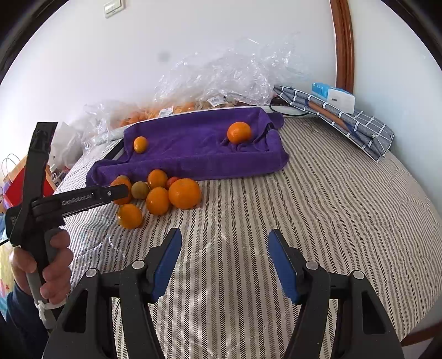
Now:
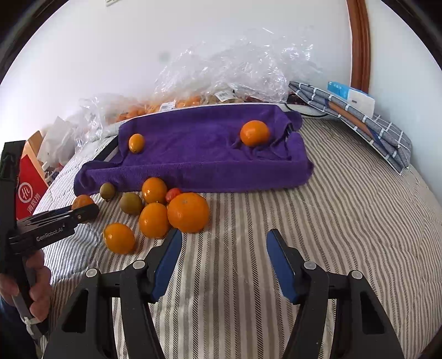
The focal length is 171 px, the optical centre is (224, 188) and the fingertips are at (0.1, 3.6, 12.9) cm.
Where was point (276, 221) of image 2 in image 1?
[253, 199]
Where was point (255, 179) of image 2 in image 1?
[239, 168]
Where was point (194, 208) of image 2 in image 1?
[188, 188]
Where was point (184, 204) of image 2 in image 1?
[182, 187]
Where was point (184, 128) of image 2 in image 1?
[181, 131]
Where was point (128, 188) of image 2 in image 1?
[135, 179]
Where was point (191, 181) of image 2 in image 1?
[188, 171]
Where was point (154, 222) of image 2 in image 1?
[157, 202]
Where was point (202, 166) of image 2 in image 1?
[196, 159]
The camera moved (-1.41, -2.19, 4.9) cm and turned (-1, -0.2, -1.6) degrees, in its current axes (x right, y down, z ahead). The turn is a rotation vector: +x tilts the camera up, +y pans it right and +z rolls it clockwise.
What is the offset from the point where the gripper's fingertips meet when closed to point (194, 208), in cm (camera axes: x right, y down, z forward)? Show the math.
Match in image 1: (188, 188)
Lens distortion: small
With the camera's turn undone = (188, 188) rotated by (1, 0.2, 1.6) degrees = (189, 184)
Parallax in y = 184 - 208 = -24 px
Pixels from centre = 184 - 188 = -4 px
Depth = (focal length * move down - pixels from centre * move ahead) / parallax = (171 * (-2.19) - (-4) * 4.9) / (-24) = (-374.49 - (-19.6)) / (-24) = -354.89 / (-24) = 14.8 cm
Right of the camera = (x - centre x) * depth / focal length = (194 - 224) * 14.8 / 171 = -2.6 cm
Down from the camera = (y - centre y) * depth / focal length = (208 - 188) * 14.8 / 171 = 1.7 cm
From the fingertips = (right, down, depth) - fingertips = (-2.6, 1.7, 14.8) - (0.1, 3.6, 12.9) = (-2.7, -1.9, 1.9) cm
Between the fingers? no
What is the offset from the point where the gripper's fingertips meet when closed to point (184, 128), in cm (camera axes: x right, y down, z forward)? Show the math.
Match in image 1: (181, 131)
Lens distortion: small
With the camera's turn undone = (181, 131) rotated by (1, 0.2, 1.6) degrees = (183, 127)
Parallax in x = 183 - 184 = -1 px, too small to triangulate
Estimated depth ≈ 32.5 cm
Right of the camera ≈ -8.1 cm
Down from the camera ≈ -12.0 cm
From the fingertips = (right, down, depth) - fingertips = (-8.1, -12.0, 32.5) - (0.1, 3.6, 12.9) = (-8.2, -15.6, 19.6) cm
Between the fingers? no
